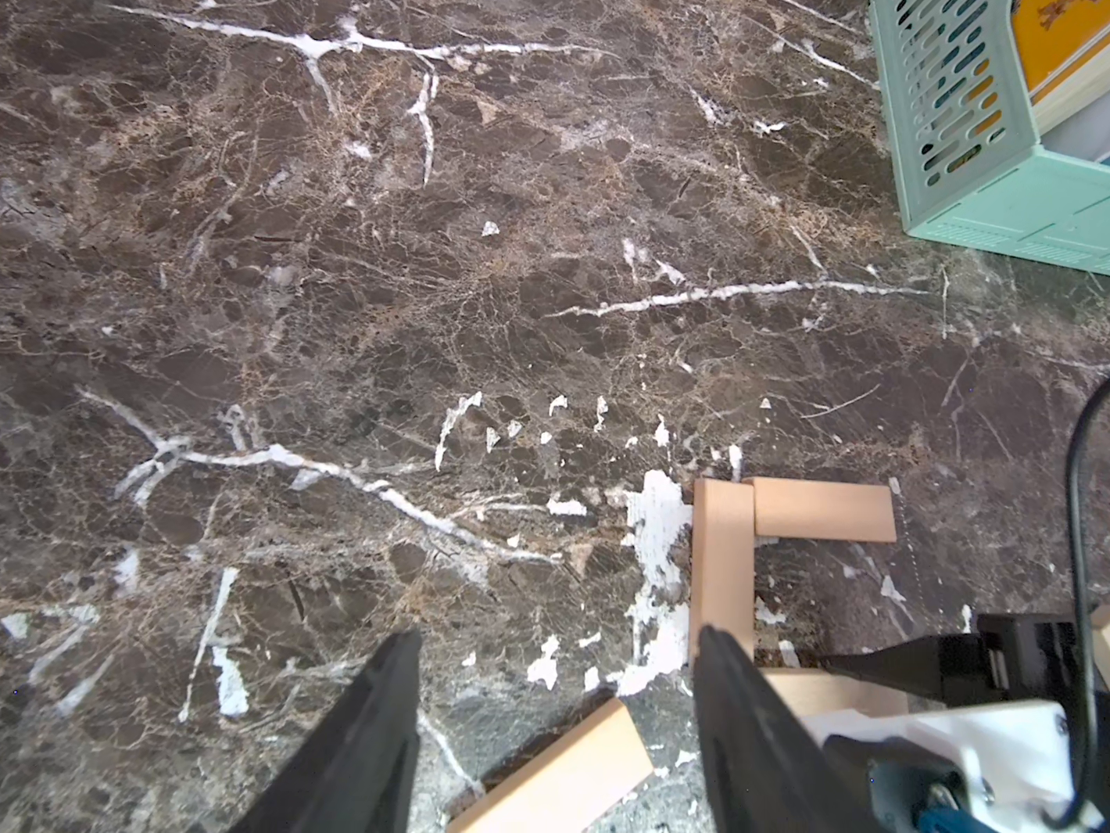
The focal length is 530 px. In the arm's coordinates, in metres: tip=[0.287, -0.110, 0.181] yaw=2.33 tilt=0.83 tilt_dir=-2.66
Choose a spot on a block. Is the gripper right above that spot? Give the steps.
Block: at (798, 508)
Spot straight below the gripper: (457, 592)
Offset right in the image ≈ 0.179 m
Offset up in the image ≈ 0.037 m
Image right, in the arm's axes = (cos(yaw), sin(yaw)) = (cos(2.33), sin(2.33)) = (-0.688, 0.725)
Image up, in the arm's axes = (-sin(yaw), cos(yaw)) = (-0.725, -0.688)
Move = offset right × image right + offset up × image up = 0.179 × (-0.688, 0.725) + 0.037 × (-0.725, -0.688) = (-0.150, 0.104) m
Goal = tip + move = (0.287, -0.110) + (-0.150, 0.104) = (0.137, -0.006) m
Length of the move = √((-0.150)² + 0.104²) = 0.183 m
Lined up (within 0.02 m)? 0.183 ≥ 0.02, so no
